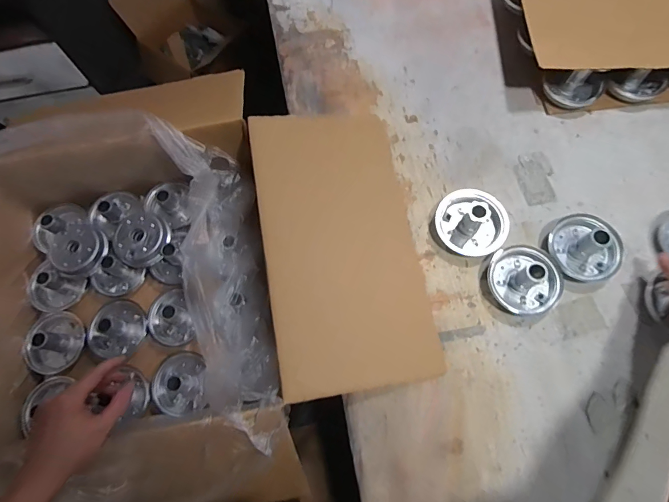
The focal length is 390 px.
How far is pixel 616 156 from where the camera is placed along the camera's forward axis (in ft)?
1.996

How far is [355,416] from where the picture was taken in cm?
49.3

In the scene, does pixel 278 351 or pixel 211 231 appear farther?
pixel 211 231

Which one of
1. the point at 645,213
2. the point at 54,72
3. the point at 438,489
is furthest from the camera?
the point at 54,72

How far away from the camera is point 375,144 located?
23.73 inches

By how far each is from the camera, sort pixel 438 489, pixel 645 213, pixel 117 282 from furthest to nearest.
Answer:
pixel 117 282
pixel 645 213
pixel 438 489

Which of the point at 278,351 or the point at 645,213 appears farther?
the point at 645,213

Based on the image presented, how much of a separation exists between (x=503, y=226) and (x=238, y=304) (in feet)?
1.297

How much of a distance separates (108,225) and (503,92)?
0.724 m

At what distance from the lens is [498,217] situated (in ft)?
1.782

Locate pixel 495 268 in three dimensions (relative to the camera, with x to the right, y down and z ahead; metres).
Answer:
(0.221, 0.025, 0.535)

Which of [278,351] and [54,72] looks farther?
[54,72]

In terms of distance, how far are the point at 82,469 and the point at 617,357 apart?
665 mm

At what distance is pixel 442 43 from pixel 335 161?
329 mm

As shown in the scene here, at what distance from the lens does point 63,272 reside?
632 millimetres

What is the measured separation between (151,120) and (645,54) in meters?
0.741

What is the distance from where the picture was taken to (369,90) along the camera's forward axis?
2.153 ft

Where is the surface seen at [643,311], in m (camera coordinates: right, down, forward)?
(0.409, 0.080, 0.516)

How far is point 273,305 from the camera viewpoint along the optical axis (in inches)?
19.20

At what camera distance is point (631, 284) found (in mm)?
530

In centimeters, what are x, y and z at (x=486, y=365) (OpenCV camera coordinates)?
(19.7, 14.8, 50.5)

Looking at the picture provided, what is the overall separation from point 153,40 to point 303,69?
0.871 m

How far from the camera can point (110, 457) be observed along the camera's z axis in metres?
0.450
